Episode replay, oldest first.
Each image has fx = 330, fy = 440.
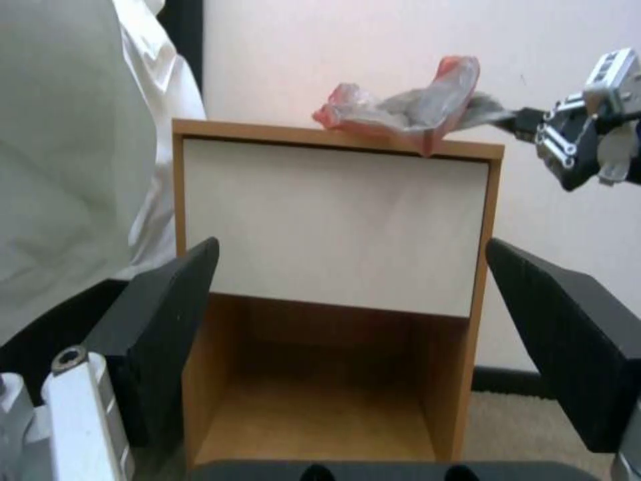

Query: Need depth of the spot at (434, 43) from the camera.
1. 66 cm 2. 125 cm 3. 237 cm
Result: 1
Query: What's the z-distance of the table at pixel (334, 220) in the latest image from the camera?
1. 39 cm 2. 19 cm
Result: 1
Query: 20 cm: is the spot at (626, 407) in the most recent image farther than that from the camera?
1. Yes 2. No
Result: 2
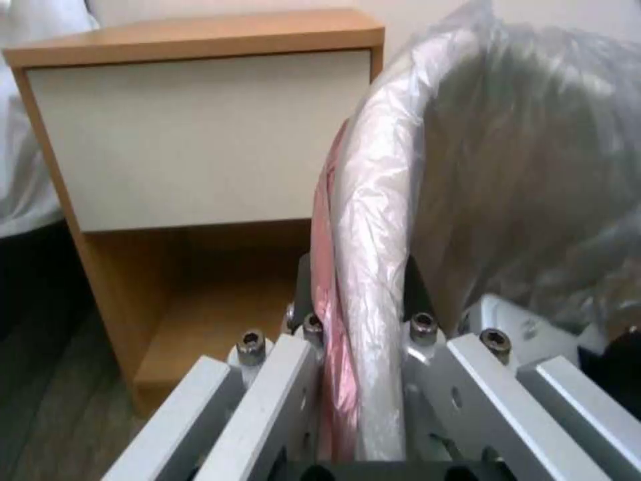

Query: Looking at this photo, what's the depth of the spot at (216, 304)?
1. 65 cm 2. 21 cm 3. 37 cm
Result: 1
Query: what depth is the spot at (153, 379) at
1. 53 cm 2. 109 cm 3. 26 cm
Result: 1
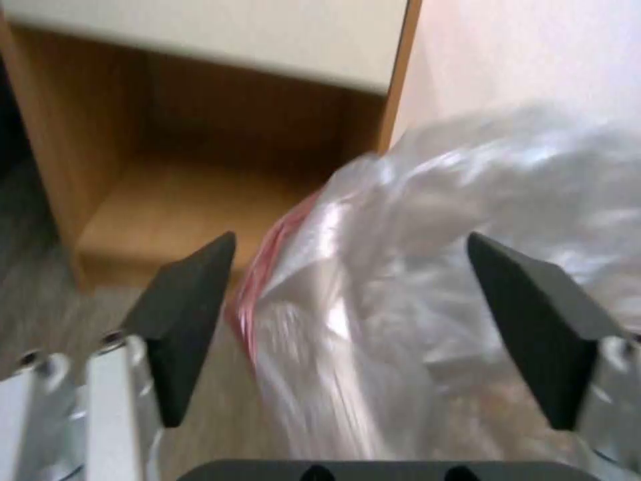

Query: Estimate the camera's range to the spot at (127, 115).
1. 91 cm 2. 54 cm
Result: 2
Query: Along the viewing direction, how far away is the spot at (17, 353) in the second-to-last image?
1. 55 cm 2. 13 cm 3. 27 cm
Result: 1
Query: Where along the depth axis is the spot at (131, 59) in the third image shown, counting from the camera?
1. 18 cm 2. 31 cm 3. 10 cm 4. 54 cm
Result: 4
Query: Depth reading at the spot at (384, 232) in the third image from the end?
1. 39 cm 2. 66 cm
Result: 1
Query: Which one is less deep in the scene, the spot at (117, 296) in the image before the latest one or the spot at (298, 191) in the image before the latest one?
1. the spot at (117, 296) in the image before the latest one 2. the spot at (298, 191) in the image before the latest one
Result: 2
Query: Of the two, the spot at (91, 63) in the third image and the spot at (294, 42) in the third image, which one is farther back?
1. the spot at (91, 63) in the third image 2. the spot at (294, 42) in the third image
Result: 1
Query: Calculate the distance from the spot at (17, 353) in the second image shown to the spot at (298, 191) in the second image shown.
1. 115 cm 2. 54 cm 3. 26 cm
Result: 2
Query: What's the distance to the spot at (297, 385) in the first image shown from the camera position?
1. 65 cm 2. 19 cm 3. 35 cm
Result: 1
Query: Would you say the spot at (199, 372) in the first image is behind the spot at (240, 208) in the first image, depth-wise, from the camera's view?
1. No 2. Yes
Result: 2
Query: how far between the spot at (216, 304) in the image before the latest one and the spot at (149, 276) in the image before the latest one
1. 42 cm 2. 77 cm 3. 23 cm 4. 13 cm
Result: 4
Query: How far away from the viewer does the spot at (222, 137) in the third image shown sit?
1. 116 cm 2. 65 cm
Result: 2
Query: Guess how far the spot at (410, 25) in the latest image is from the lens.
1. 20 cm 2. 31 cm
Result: 2
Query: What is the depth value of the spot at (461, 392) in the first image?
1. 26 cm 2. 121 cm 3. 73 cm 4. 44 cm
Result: 4
